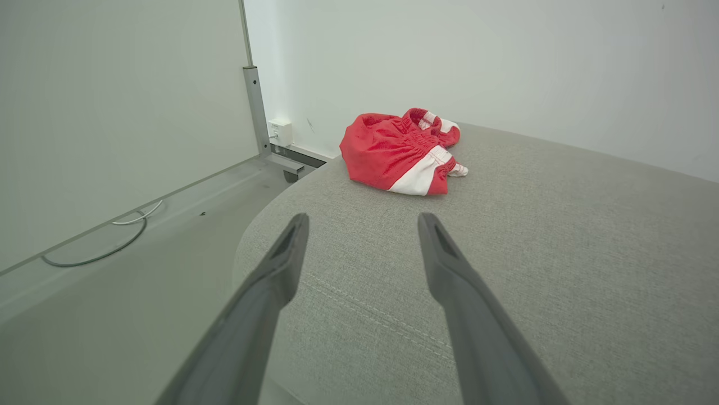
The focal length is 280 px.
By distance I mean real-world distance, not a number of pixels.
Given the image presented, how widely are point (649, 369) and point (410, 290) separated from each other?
0.563ft

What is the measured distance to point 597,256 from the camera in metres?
0.239

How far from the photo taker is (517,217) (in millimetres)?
281

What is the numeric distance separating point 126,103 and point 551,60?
38.28 inches

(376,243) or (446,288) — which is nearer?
(446,288)

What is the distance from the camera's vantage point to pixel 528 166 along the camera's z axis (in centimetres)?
36.3

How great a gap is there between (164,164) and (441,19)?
809 millimetres

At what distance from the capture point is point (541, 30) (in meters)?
0.559

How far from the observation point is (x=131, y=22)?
0.561m

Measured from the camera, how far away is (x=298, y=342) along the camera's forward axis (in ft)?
0.774

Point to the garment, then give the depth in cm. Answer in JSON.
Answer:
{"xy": [402, 152], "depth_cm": 31.9}

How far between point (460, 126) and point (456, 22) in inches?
12.35

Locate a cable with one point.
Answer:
(102, 256)

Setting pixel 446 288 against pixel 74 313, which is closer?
pixel 446 288

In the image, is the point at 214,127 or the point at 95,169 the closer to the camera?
the point at 95,169

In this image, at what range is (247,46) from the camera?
0.794m

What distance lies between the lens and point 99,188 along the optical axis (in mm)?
618

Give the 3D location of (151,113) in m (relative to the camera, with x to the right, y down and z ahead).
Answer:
(-0.526, -0.251, 0.653)

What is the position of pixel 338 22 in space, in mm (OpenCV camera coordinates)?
(-65, -557, 768)
